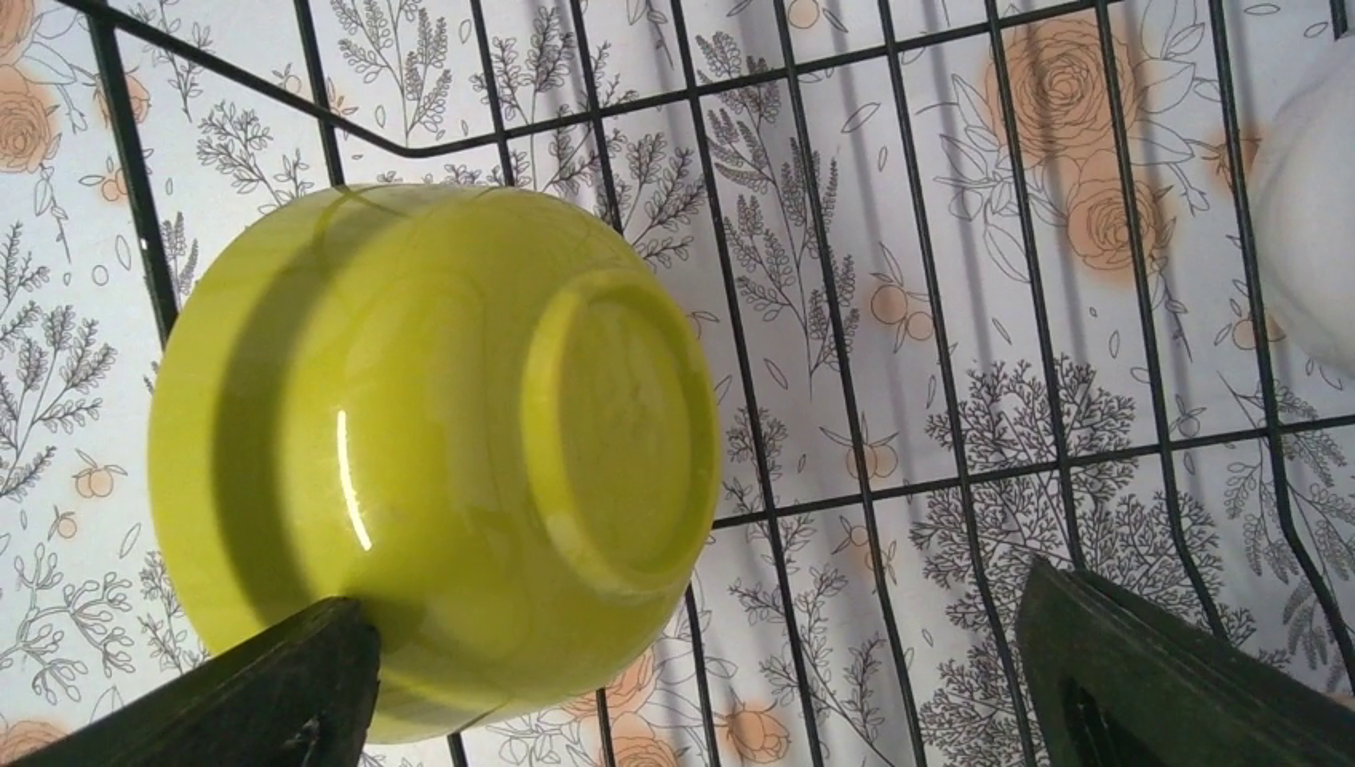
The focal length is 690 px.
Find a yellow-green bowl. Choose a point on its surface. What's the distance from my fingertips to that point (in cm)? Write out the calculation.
Where the fingertips would meet: at (694, 633), depth ≈ 9.5 cm
Yellow-green bowl: at (435, 454), depth ≈ 9.2 cm
Ahead = object depth - fingertip depth = 9.2 - 9.5 = -0.3 cm
Right of the fingertips ≈ -3.5 cm
Down from the fingertips ≈ -2.5 cm
Distance = √(ahead² + right² + down²) = √((-0.3)² + (-3.5)² + (-2.5)²) = 4.3 cm
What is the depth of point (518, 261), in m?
0.106
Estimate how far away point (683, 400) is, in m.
0.136
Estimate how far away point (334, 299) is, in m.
0.096
